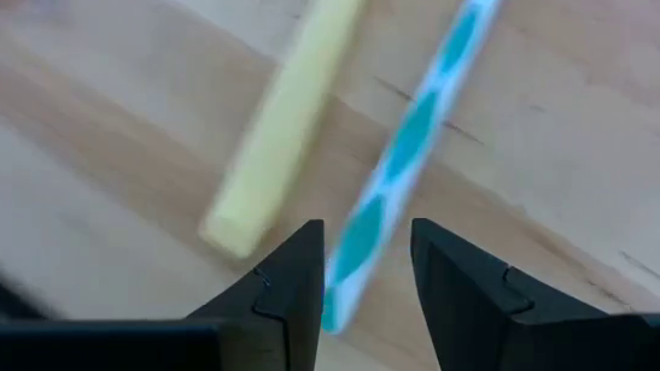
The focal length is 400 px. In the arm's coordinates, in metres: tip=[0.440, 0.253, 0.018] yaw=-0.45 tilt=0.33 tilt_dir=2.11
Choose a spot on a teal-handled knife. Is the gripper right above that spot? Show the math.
Teal-handled knife: at (381, 204)
Spot straight below the gripper: (382, 226)
Offset right in the picture ≈ -0.001 m
Offset up in the picture ≈ 0.006 m
Picture right, in the arm's axes = (cos(yaw), sin(yaw)) = (cos(-0.45), sin(-0.45)) = (0.900, -0.435)
Picture up, in the arm's axes = (-sin(yaw), cos(yaw)) = (0.435, 0.900)
Move = offset right × picture right + offset up × picture up = -0.001 × (0.900, -0.435) + 0.006 × (0.435, 0.900) = (0.002, 0.006) m
Goal = tip + move = (0.440, 0.253) + (0.002, 0.006) = (0.442, 0.259) m
Distance to move = √(0.002² + 0.006²) = 0.006 m
Lined up (within 0.02 m)? 0.006 < 0.02, so yes
